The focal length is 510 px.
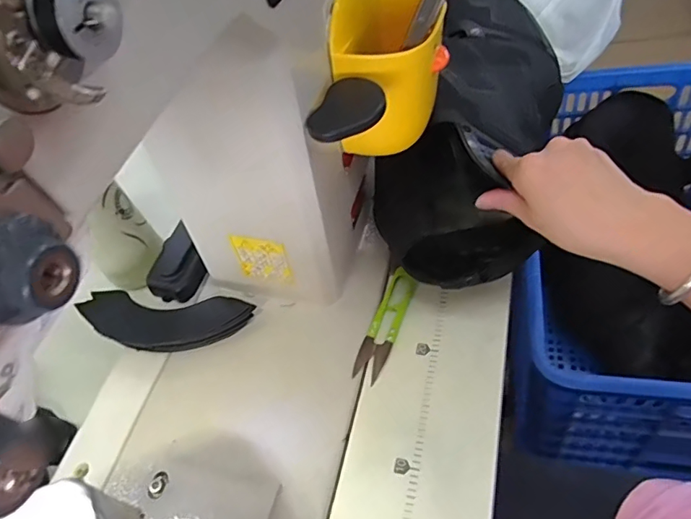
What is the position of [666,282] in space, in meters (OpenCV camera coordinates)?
(0.211, 0.015, 0.333)

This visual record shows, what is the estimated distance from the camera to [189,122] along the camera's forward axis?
32.3cm

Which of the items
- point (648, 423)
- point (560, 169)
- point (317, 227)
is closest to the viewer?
point (560, 169)

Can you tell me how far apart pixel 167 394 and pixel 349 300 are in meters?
0.181

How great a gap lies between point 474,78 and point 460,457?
330mm

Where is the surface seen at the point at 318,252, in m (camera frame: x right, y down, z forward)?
(-0.023, -0.006, 0.420)

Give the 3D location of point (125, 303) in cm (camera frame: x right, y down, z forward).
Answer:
(-21.5, 4.3, 49.7)

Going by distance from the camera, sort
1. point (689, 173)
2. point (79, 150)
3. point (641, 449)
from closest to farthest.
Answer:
point (79, 150) → point (641, 449) → point (689, 173)

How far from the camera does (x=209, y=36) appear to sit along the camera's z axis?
20.8 cm

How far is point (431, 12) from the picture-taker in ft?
1.057

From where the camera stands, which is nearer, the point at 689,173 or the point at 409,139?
the point at 409,139

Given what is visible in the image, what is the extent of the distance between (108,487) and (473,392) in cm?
29.2

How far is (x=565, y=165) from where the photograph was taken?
1.130ft

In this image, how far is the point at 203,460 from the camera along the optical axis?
0.399 metres

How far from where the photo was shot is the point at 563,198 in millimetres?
343

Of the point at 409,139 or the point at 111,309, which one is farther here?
the point at 111,309

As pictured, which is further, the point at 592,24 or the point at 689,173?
the point at 689,173

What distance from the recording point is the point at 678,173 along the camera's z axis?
97.8cm

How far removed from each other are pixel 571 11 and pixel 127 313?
0.670m

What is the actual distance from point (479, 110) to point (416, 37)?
144mm

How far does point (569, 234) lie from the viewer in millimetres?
352

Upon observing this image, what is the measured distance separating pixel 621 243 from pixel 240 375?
1.043ft

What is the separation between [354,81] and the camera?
1.153ft
